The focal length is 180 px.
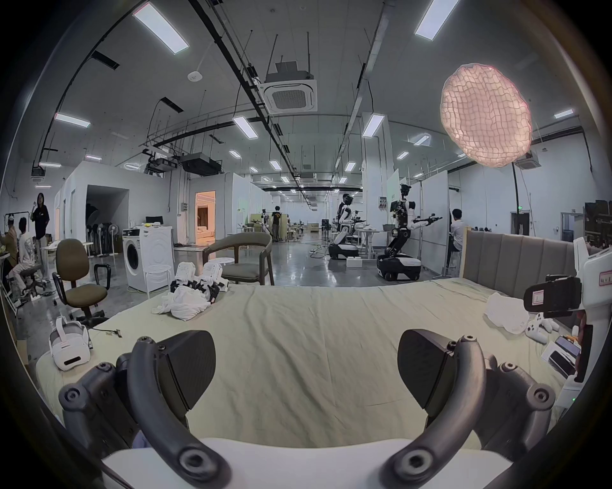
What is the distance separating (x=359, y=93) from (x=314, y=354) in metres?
5.186

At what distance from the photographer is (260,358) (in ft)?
1.402

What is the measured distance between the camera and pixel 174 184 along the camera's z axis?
589.9cm

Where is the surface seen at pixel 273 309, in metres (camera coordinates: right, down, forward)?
(-0.142, 0.281, 0.748)

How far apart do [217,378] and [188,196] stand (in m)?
8.242

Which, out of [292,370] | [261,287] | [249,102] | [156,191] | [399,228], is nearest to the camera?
[292,370]

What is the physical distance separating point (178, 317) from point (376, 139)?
715.3 centimetres

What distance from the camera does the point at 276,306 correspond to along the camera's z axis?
783 mm

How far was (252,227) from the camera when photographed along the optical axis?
704.6 centimetres

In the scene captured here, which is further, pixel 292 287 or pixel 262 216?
pixel 262 216

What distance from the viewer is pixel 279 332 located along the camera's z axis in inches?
22.31

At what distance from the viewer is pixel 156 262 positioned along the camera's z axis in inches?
72.71

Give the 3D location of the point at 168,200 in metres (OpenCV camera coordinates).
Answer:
(-5.723, -1.852, 5.933)

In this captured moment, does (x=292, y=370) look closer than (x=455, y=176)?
Yes

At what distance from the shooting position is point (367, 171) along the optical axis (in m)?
5.725

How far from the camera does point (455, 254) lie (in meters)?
2.773

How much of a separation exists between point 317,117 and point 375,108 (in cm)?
211.9

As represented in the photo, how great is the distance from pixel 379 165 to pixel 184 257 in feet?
22.807

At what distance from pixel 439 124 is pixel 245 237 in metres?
7.772

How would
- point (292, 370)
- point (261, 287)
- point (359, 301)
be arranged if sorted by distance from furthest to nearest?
point (261, 287)
point (359, 301)
point (292, 370)

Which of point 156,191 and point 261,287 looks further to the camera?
point 156,191

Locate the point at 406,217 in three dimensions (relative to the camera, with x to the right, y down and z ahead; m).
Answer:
(1.525, -0.420, 2.481)

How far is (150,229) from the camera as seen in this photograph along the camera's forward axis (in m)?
1.755
